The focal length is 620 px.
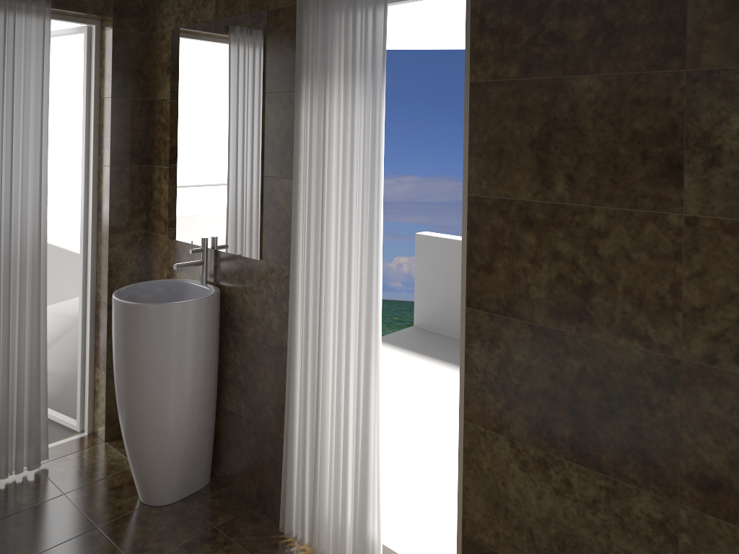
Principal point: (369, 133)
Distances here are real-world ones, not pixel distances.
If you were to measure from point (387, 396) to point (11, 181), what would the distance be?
2.50 meters

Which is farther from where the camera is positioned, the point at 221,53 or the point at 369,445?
the point at 221,53

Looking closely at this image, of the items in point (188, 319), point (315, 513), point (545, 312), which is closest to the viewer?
point (545, 312)

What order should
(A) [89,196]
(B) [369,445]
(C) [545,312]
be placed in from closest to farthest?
(C) [545,312]
(B) [369,445]
(A) [89,196]

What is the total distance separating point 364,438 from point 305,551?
629 mm

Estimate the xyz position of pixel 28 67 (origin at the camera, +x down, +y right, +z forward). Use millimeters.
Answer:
(-308, -1585, 2899)

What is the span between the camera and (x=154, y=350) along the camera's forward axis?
256 centimetres

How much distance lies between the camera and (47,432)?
3.00 meters

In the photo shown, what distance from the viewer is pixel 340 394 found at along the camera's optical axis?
229 centimetres

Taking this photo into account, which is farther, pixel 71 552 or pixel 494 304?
pixel 71 552

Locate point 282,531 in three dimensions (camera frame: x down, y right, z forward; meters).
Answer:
(1.58, -0.34, 2.47)

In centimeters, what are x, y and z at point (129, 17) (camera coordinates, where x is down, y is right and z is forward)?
(-61, -127, 330)

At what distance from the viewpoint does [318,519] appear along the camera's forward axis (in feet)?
7.67

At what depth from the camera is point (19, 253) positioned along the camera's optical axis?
291 centimetres

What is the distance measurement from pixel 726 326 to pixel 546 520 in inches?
31.0

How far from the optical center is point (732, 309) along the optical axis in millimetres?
1465

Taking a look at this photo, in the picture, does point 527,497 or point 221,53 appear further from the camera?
point 221,53

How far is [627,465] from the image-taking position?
1.62 metres

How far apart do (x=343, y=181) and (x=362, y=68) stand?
421 mm

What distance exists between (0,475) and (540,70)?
9.67 feet

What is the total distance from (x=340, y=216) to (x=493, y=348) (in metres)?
0.74

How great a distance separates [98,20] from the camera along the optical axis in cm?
332

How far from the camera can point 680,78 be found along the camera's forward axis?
5.09 ft
